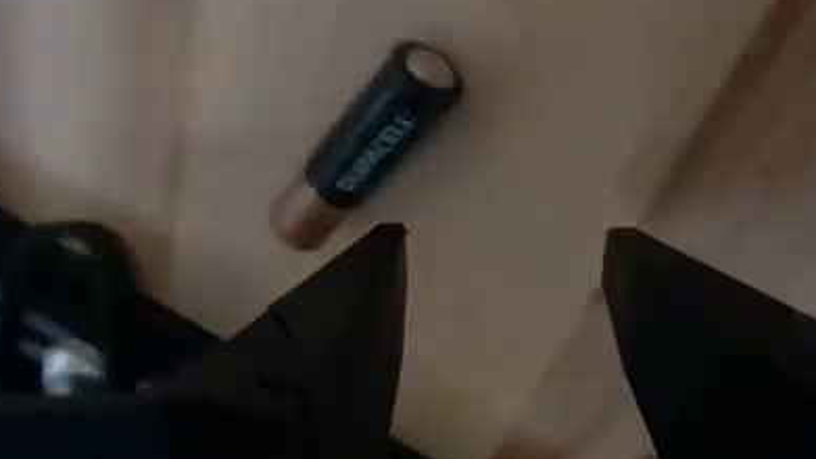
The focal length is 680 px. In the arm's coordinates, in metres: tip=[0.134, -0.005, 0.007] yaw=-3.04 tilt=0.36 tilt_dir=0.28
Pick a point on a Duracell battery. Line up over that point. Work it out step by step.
Duracell battery: at (405, 99)
Where the gripper would land: (530, 202)
Offset right in the image ≈ -0.021 m
Offset up in the image ≈ 0.020 m
Image right, in the arm's axes = (cos(yaw), sin(yaw)) = (cos(-3.04), sin(-3.04)) = (-0.995, -0.101)
Image up, in the arm's axes = (-sin(yaw), cos(yaw)) = (0.101, -0.995)
Move = offset right · image right + offset up · image up = -0.021 · (-0.995, -0.101) + 0.020 · (0.101, -0.995) = (0.023, -0.018) m
Goal = tip + move = (0.134, -0.005) + (0.023, -0.018) = (0.157, -0.023) m
Distance to move = √(0.023² + (-0.018)²) = 0.029 m
Lined up already (within 0.02 m)? 0.029 ≥ 0.02, so no
